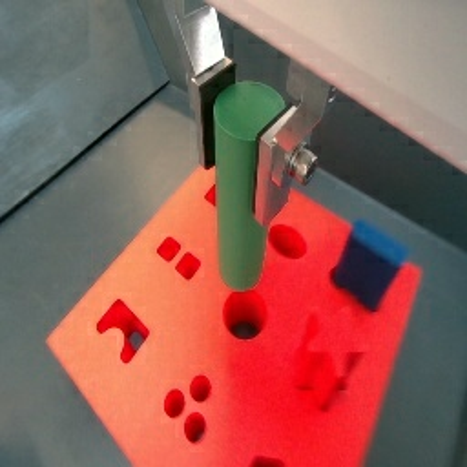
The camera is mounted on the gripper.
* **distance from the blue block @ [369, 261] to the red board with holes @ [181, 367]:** 15.3 centimeters
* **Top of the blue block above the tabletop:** 10.1 centimeters
